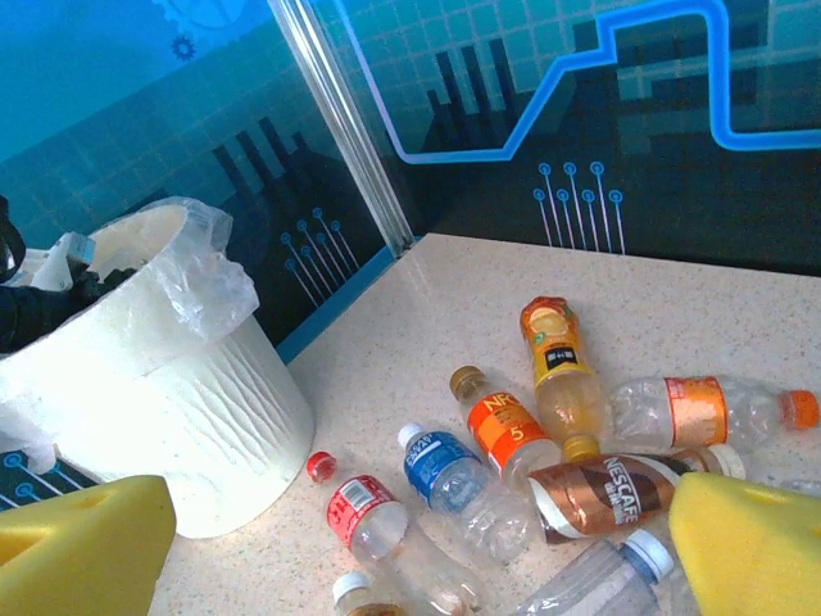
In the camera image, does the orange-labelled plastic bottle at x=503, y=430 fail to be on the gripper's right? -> No.
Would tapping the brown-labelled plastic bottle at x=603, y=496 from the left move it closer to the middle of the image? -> No.
